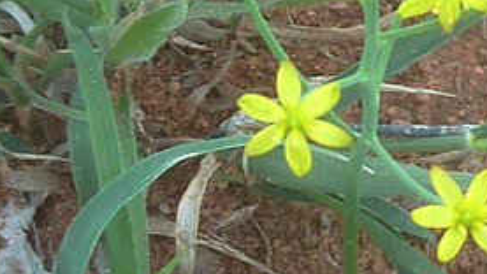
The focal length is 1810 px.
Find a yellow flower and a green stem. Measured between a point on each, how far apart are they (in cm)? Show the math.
Yellow flower: pixel (294, 120), depth ≈ 31.5 cm
Green stem: pixel (371, 72), depth ≈ 32.1 cm
Difference in the image plane ≈ 1.6 cm
Depth difference = 32.1 − 31.5 = 0.6 cm
Total distance = √(difference in the image plane² + depth difference²) = √(1.6² + 0.6²) = 1.7 cm
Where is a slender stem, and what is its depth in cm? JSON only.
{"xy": [259, 18], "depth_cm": 32.1}
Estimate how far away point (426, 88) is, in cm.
46.1
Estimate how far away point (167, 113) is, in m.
0.439
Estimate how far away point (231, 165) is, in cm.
42.8
